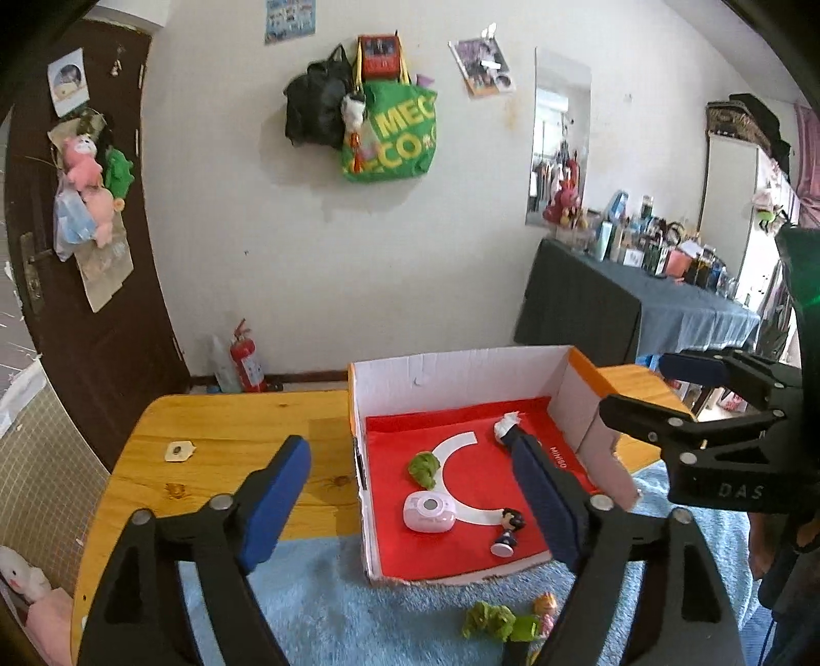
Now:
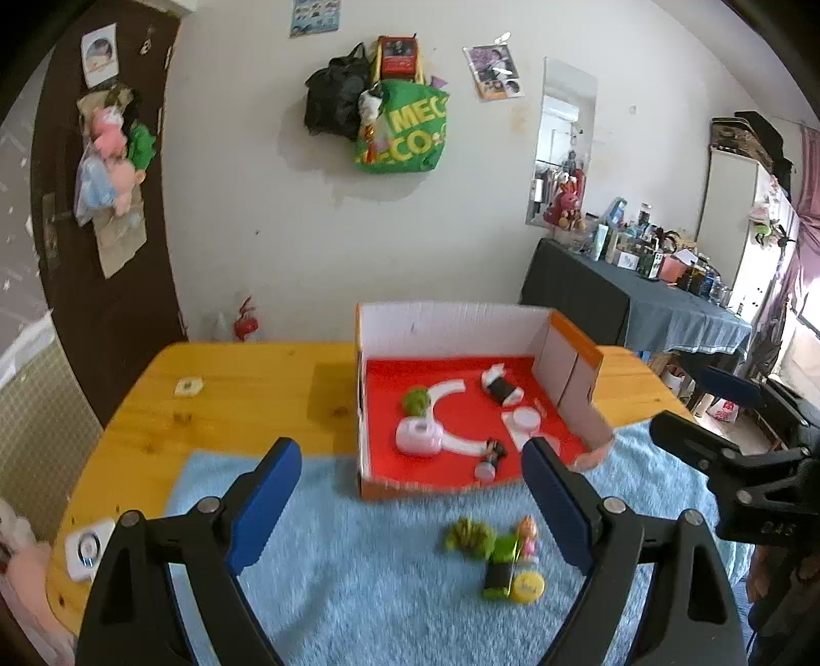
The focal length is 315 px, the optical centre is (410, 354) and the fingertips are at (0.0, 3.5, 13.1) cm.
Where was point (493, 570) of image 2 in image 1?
[510, 651]
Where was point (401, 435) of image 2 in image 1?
[409, 513]
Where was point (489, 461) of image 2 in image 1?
[506, 535]
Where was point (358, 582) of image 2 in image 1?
out of view
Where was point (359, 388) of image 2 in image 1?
[358, 463]
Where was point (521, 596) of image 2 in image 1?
out of view
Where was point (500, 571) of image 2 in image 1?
[517, 650]
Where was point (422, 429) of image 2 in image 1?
[431, 505]
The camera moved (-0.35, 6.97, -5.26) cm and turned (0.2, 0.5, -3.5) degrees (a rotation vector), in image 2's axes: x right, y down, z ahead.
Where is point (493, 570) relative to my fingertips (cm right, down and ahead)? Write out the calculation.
Same point in image 1: (510, 651)
Lens distortion: too large to triangulate
Estimated depth ≈ 21.7 cm
Right of the camera ≈ 7.1 cm
Down from the camera ≈ 18.6 cm
From the fingertips = (right, down, depth) − fingertips = (7.1, 18.6, 21.7) − (0.0, 3.5, 13.1) = (7.1, 15.1, 8.6) cm
Would the fingertips close on that exact spot? no
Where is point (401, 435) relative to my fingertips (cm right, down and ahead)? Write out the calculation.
Same point in image 1: (409, 513)
Lens distortion: too large to triangulate
Estimated depth ≈ 33.1 cm
Right of the camera ≈ -1.0 cm
Down from the camera ≈ 8.7 cm
From the fingertips = (right, down, depth) − fingertips = (-1.0, 8.7, 33.1) − (0.0, 3.5, 13.1) = (-1.0, 5.2, 20.0) cm
Would the fingertips close on that exact spot? no
